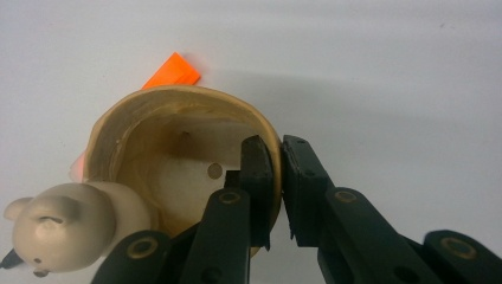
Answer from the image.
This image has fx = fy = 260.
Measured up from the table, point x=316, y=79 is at 0.00 meters.
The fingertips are 0.05 meters off the table.
